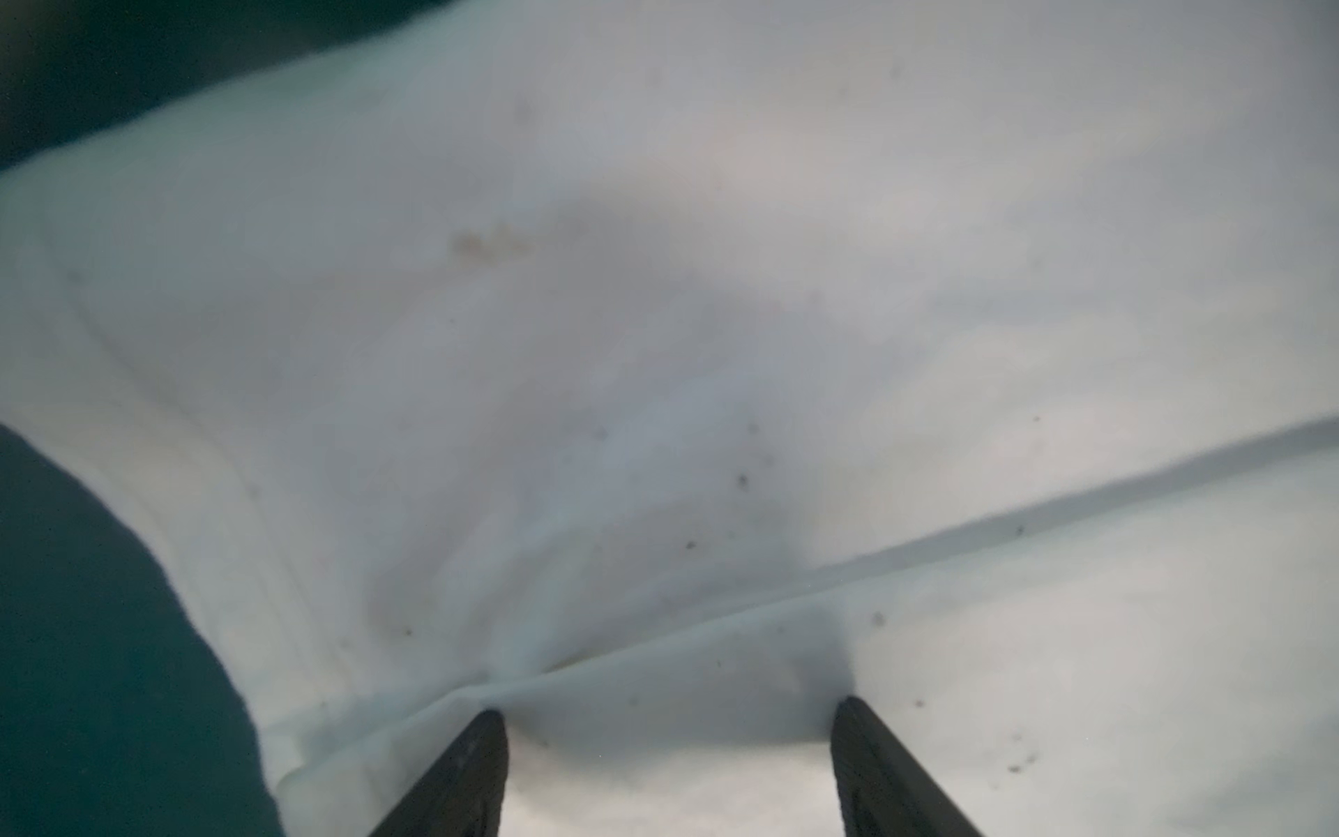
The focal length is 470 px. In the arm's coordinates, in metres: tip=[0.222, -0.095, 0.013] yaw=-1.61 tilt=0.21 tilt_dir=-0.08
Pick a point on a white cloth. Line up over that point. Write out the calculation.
White cloth: pixel (648, 376)
Where the gripper would land: (654, 708)
Error right in the picture ≈ -0.001 m
Error up in the picture ≈ 0.062 m
Picture right, in the arm's axes = (cos(yaw), sin(yaw)) = (cos(-1.61), sin(-1.61)) = (-0.039, -0.999)
Picture up, in the arm's axes = (-sin(yaw), cos(yaw)) = (0.999, -0.039)
Move = error right × picture right + error up × picture up = -0.001 × (-0.039, -0.999) + 0.062 × (0.999, -0.039) = (0.062, -0.001) m
New position = tip + move = (0.222, -0.095) + (0.062, -0.001) = (0.284, -0.096) m
Distance to move = √(0.062² + (-0.001)²) = 0.062 m
Lined up before moving (within 0.02 m)? 0.062 ≥ 0.02, so no
